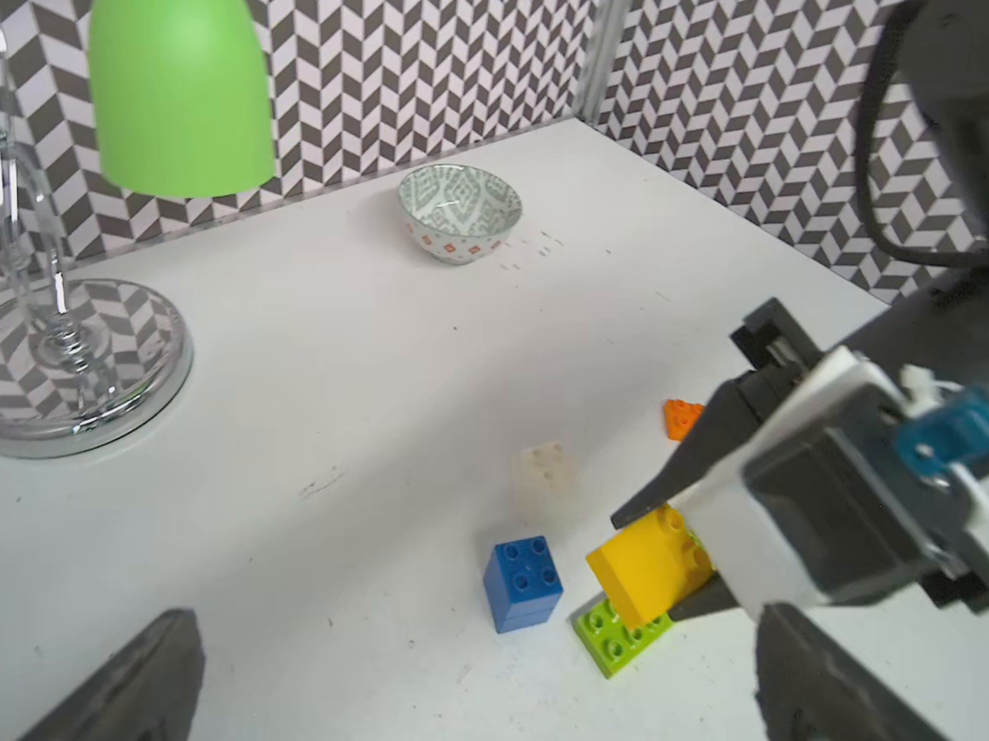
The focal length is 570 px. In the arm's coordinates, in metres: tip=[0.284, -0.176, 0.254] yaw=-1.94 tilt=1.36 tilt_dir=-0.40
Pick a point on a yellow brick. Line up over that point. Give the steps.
Yellow brick: at (652, 564)
Where the gripper would land: below the picture
Offset right in the picture ~ 0.098 m
Offset up in the picture ~ 0.071 m
Picture right, in the arm's axes = (cos(yaw), sin(yaw)) = (cos(-1.94), sin(-1.94)) = (-0.361, -0.933)
Picture up, in the arm's axes = (-sin(yaw), cos(yaw)) = (0.933, -0.361)
Move = offset right * picture right + offset up * picture up = 0.098 * (-0.361, -0.933) + 0.071 * (0.933, -0.361) = (0.031, -0.117) m
Target = tip + move = (0.284, -0.176) + (0.031, -0.117) = (0.315, -0.293) m
Length of the move = sqrt(0.031**2 + (-0.117)**2) = 0.121 m
Lined up before the move (within 0.02 m)? 0.121 >= 0.02, so no
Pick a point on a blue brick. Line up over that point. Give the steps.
Blue brick: at (521, 578)
Where the gripper would land: below the picture
Offset right in the picture ~ 0.067 m
Offset up in the picture ~ 0.104 m
Picture right, in the arm's axes = (cos(yaw), sin(yaw)) = (cos(-1.94), sin(-1.94)) = (-0.361, -0.933)
Picture up, in the arm's axes = (-sin(yaw), cos(yaw)) = (0.933, -0.361)
Move = offset right * picture right + offset up * picture up = 0.067 * (-0.361, -0.933) + 0.104 * (0.933, -0.361) = (0.073, -0.100) m
Target = tip + move = (0.284, -0.176) + (0.073, -0.100) = (0.357, -0.276) m
Length of the move = sqrt(0.073**2 + (-0.100)**2) = 0.124 m
Lined up before the move (within 0.02 m)? 0.124 >= 0.02, so no
